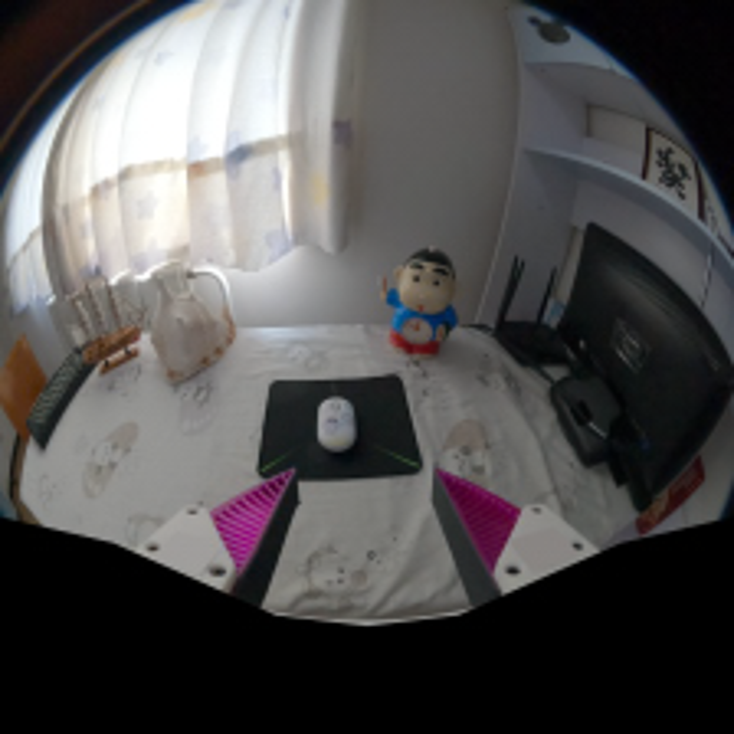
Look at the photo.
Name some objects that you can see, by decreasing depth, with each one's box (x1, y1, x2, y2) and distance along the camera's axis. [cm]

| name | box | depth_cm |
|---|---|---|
| black router | [495, 256, 570, 367] | 66.3 |
| cartoon boy figurine | [380, 249, 459, 357] | 50.9 |
| black mouse pad | [259, 377, 423, 482] | 45.6 |
| white computer mouse | [318, 396, 357, 452] | 44.4 |

